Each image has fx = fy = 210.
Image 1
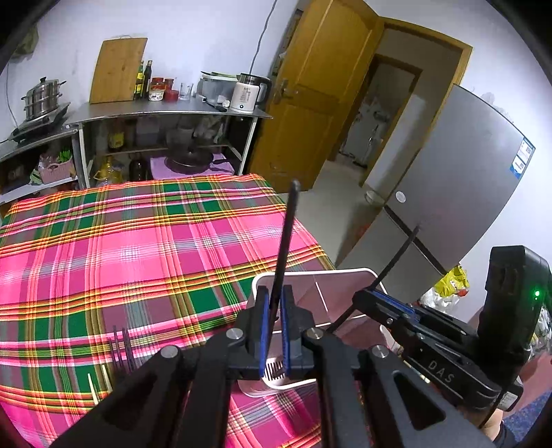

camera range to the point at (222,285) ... 12 in.
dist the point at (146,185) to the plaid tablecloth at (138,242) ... 7 in.
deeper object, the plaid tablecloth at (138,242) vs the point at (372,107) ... The point at (372,107).
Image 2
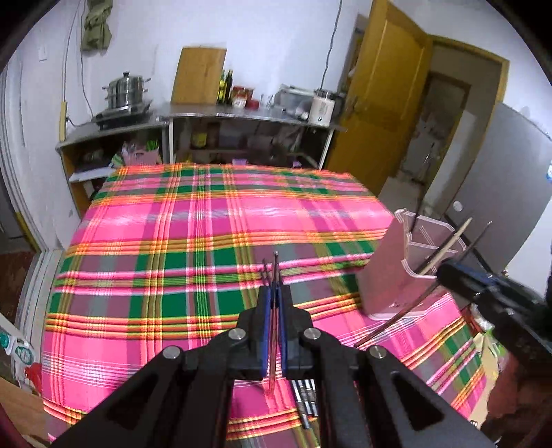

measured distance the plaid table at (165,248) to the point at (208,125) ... 50 in.
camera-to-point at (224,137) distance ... 54 in.
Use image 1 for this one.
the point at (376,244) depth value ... 42 in.
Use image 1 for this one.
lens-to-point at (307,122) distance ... 57 in.
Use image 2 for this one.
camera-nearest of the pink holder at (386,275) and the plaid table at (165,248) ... The pink holder.
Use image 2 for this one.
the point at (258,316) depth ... 4 in.
